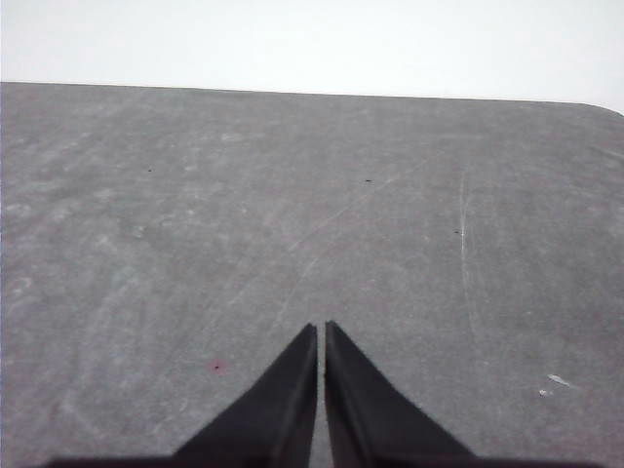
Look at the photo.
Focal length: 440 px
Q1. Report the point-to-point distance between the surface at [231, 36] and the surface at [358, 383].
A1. 668 millimeters.

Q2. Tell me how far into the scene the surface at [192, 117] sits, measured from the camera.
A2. 587 millimeters.

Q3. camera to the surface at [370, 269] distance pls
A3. 329 millimeters.

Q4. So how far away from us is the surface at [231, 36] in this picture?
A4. 658 millimeters.

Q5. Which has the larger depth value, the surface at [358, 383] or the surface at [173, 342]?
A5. The surface at [173, 342].

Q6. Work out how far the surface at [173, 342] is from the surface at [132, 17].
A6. 573 millimeters.

